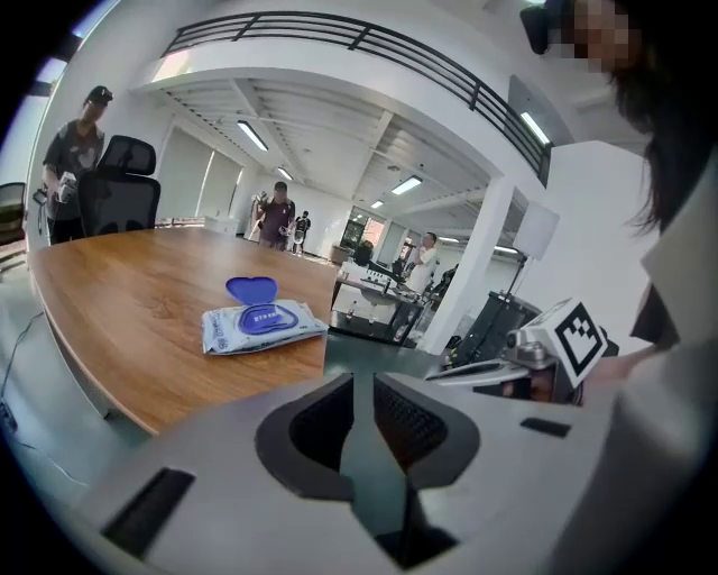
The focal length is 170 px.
Is point (x=298, y=355) at less than 2.1 feet from the camera?
Yes

Checking: how far is point (x=275, y=139) from my camera right now? I need it in feet.
Approximately 8.5 feet

Is point (x=497, y=355) less than 2 feet from the camera?
No

Which object has the greater depth, point (x=218, y=228) or point (x=237, y=327)?
Point (x=218, y=228)

From the camera's point of view, which is nearer: point (x=285, y=149) or point (x=332, y=328)?
Point (x=332, y=328)

